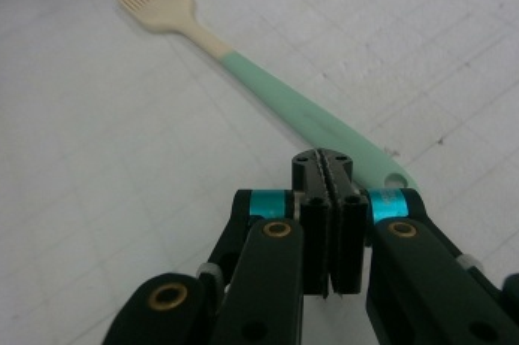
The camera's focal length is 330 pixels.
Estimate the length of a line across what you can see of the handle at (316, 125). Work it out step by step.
Actual span ≈ 1.6 cm
Opposite edges: (305, 139), (328, 112)
Span in pixels = √((328 − 305)² + (139 − 112)²) = 35 px
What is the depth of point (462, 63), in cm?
13.8
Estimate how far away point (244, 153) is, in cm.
13.6
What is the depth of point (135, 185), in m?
0.138
